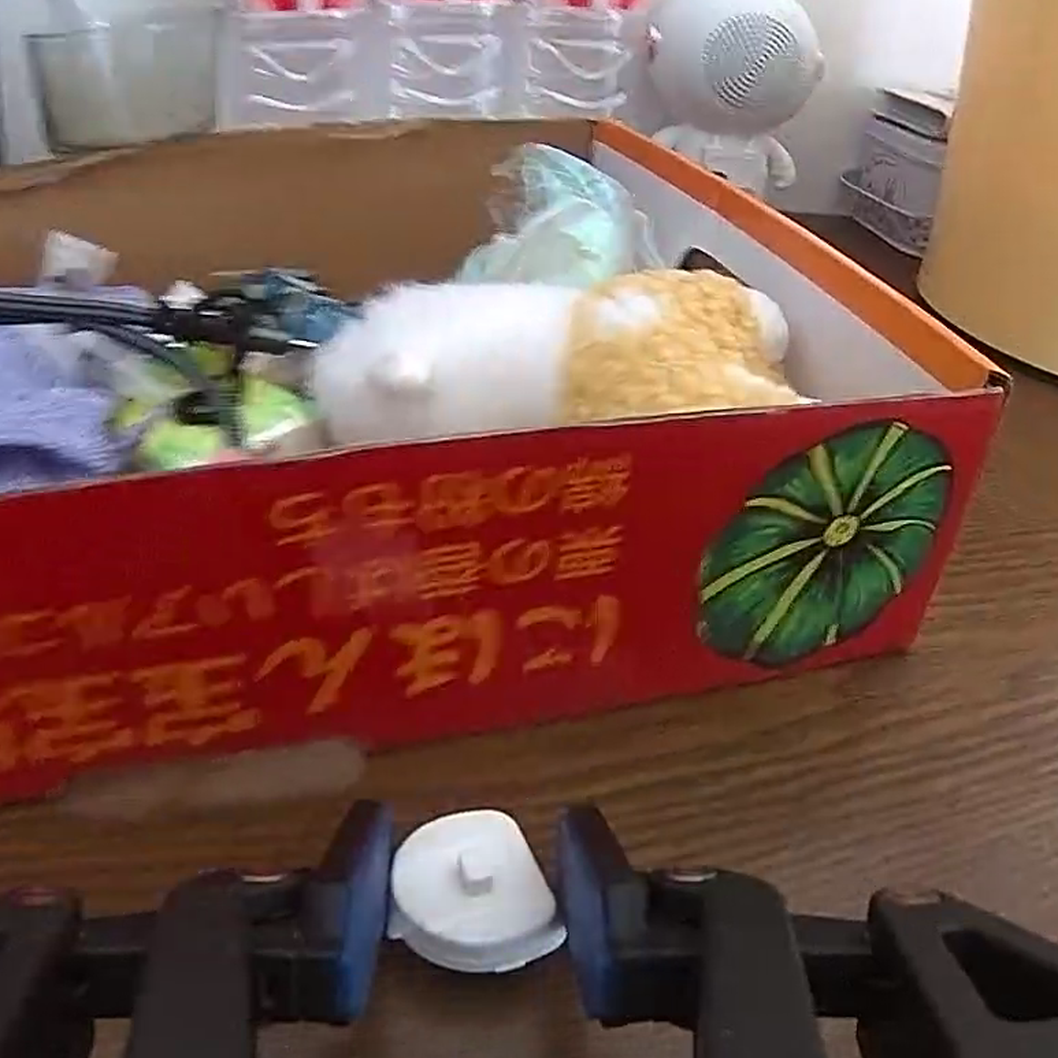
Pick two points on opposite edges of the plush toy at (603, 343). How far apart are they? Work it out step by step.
Actual size: about 11.9 cm
Edges: (313, 372), (786, 326)
Apparent size = sqrt((786 - 313)^2 + (372 - 326)^2) = 475 px
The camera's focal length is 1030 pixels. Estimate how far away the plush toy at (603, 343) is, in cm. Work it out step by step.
Depth = focal length * actual size / apparent size = 1030 * 11.9 / 475 = 25.8 cm
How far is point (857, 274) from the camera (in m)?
0.230
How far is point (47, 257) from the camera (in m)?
0.300
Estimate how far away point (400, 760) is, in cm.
19.6
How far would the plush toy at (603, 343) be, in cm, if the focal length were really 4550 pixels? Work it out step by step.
Depth = focal length * actual size / apparent size = 4550 * 11.9 / 475 = 114.0 cm
